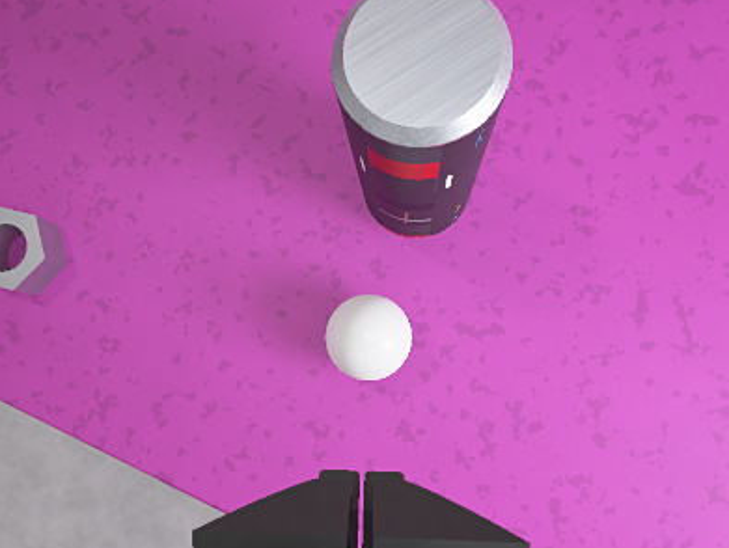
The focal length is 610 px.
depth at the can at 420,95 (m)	0.176
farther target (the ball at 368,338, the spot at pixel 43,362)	spot at pixel 43,362
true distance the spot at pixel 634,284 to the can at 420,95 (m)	0.174
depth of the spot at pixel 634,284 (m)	0.294
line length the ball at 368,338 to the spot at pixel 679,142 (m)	0.183
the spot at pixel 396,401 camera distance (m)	0.294
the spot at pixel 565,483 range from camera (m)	0.282
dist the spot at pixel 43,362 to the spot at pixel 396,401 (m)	0.183
